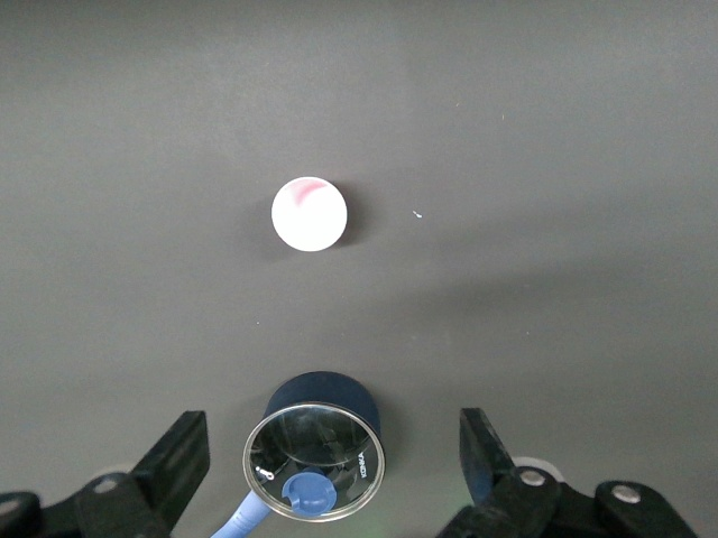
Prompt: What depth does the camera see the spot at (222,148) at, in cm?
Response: 50.1cm

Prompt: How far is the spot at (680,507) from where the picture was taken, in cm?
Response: 63.4cm

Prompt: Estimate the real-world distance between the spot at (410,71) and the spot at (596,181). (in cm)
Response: 25.1cm

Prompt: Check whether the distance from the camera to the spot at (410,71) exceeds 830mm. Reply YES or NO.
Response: NO

